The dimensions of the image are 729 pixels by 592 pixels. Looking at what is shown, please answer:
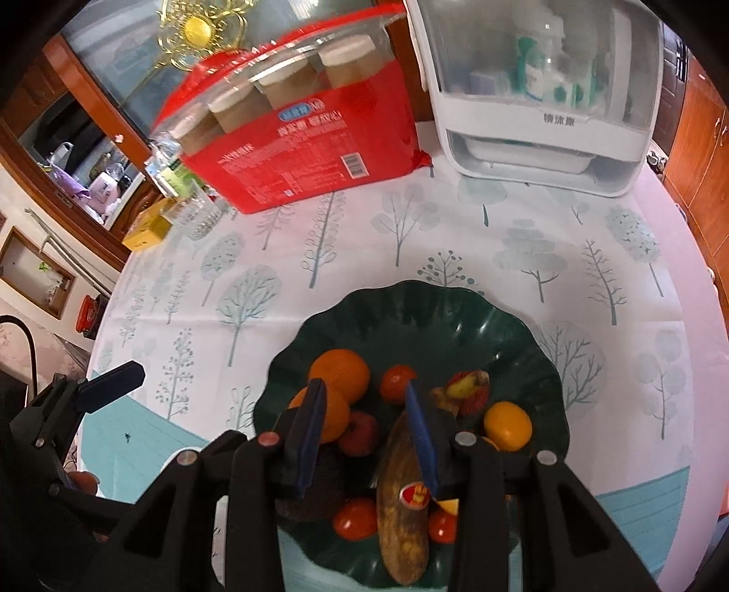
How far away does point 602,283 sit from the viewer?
0.192m

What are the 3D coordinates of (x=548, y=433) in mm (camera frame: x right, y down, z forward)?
(124, 82, 146)

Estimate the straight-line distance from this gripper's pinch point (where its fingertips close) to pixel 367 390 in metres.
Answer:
0.088

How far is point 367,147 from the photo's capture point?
275mm

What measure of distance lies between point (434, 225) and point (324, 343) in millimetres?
164

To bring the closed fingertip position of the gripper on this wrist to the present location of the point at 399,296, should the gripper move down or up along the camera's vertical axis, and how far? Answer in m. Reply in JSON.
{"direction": "up", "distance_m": 0.050}

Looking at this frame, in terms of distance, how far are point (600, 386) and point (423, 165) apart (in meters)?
0.321

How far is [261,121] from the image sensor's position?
0.749 feet

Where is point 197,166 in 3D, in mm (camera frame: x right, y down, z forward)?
(-216, -188, 274)

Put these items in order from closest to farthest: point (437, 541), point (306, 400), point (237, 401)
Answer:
point (306, 400) < point (437, 541) < point (237, 401)

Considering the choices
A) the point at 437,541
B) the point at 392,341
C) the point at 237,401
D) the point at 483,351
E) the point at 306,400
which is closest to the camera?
the point at 306,400

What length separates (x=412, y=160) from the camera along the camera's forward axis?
30.9 centimetres

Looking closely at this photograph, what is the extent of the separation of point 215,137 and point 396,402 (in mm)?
342

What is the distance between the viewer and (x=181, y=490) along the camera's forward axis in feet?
0.173

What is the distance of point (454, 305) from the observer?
207 millimetres

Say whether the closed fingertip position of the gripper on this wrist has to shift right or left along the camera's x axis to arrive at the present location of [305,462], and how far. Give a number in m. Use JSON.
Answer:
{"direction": "left", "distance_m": 0.020}

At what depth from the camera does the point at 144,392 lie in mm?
307

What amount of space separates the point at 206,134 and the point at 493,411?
396mm

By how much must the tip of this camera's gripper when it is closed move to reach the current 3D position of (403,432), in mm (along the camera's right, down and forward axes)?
(22, 37, 31)

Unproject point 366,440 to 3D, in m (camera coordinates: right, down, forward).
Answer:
(0.000, 0.086, 0.173)

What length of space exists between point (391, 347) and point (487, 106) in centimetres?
23.6

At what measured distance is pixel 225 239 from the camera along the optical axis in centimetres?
38.3

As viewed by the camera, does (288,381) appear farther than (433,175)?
No

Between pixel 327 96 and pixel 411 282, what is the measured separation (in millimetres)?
200

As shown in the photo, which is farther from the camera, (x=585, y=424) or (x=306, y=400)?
(x=585, y=424)

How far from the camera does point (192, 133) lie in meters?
0.230
